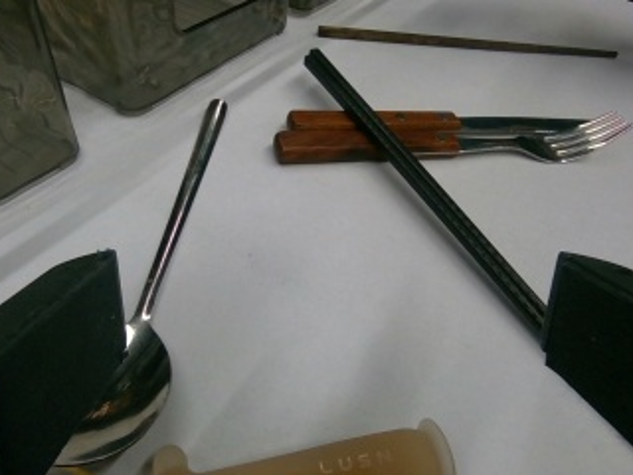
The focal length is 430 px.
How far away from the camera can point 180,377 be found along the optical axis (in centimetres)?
13.5

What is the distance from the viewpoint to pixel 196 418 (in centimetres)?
12.8

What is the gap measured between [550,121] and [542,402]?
18.1 cm

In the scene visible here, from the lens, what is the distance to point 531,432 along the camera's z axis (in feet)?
0.471

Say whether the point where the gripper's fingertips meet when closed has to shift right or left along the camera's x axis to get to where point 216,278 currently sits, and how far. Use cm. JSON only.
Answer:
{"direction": "left", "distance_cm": 4.2}

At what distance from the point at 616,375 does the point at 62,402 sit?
0.088 meters

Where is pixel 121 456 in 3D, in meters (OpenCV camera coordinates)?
(-0.055, 0.062, 0.118)

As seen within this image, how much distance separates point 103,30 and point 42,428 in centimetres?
18.1

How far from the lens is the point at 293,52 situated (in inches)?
11.24

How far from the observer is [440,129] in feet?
0.777

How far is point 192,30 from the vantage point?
21.9 cm

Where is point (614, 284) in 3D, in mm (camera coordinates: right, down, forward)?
(48, 8, 72)

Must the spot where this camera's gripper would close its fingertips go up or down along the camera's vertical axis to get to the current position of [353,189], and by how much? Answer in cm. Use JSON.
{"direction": "up", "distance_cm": 3.1}

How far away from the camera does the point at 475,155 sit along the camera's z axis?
0.790 ft

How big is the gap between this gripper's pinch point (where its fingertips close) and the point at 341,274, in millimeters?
59

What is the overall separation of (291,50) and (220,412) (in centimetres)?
23.8

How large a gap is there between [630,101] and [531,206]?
0.171 metres

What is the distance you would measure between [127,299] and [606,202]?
238 mm

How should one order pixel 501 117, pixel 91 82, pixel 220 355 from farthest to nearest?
1. pixel 501 117
2. pixel 91 82
3. pixel 220 355

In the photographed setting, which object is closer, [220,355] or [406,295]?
[220,355]

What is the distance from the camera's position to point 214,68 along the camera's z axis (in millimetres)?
255

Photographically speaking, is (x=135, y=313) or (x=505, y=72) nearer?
(x=135, y=313)

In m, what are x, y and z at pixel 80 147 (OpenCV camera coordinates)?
(-0.111, -0.042, 0.194)

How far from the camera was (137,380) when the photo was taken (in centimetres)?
11.8

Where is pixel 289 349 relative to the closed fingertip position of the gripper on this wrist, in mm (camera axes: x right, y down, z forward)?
(-13, 31, 34)

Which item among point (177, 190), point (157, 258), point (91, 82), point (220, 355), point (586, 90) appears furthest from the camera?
point (586, 90)
